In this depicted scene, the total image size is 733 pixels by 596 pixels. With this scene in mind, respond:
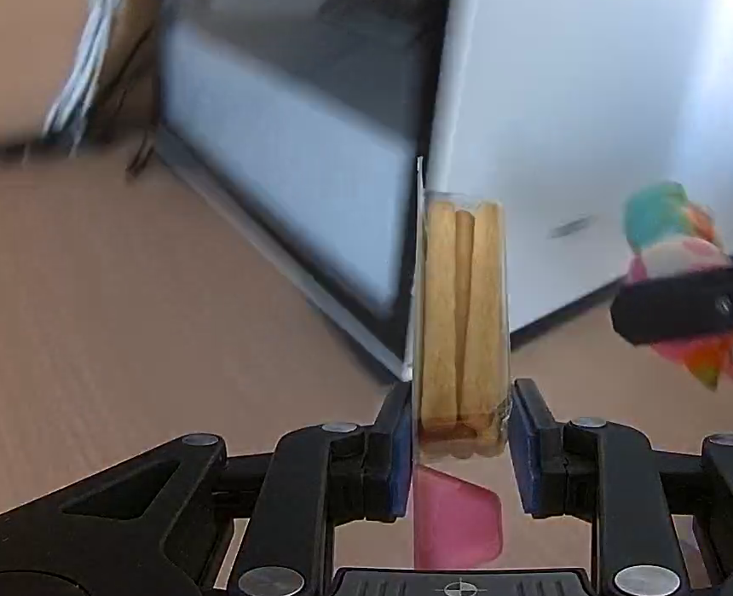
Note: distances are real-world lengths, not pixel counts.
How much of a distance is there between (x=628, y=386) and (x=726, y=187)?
150 millimetres

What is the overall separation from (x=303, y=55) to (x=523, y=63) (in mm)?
129

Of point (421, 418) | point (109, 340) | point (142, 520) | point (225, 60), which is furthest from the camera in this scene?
point (225, 60)

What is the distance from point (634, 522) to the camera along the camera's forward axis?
0.072 m

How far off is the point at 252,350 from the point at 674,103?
11.67 inches

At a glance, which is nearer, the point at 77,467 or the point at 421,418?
the point at 421,418

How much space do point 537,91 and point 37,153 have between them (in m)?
0.452

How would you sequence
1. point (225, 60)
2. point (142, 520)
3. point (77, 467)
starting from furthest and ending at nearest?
point (225, 60) → point (77, 467) → point (142, 520)

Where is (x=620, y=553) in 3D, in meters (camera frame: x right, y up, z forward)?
(0.028, -0.030, 0.067)

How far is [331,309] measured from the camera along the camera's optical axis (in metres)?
0.362

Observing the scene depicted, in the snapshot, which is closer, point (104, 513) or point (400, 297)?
point (104, 513)

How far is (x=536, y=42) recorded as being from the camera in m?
0.278

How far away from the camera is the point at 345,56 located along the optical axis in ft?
1.001

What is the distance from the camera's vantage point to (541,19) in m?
0.272

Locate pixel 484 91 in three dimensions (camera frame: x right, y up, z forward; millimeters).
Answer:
(52, 93, 275)

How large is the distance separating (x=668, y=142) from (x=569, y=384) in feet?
0.597

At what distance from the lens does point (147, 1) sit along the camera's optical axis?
529 millimetres

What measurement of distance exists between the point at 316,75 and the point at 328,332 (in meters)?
0.139

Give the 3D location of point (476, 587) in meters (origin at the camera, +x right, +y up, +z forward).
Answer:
(0.011, -0.031, 0.063)

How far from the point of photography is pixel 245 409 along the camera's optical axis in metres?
0.295

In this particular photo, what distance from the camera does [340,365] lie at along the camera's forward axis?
32.7cm

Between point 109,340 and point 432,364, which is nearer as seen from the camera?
point 432,364

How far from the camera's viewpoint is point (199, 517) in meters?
0.084
